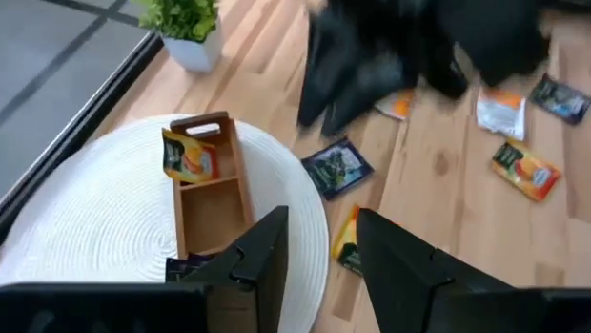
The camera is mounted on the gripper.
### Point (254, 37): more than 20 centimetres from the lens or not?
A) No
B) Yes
B

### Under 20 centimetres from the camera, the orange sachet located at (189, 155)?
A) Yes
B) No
B

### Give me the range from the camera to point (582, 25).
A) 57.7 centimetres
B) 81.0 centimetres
A

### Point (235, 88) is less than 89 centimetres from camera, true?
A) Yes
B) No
A

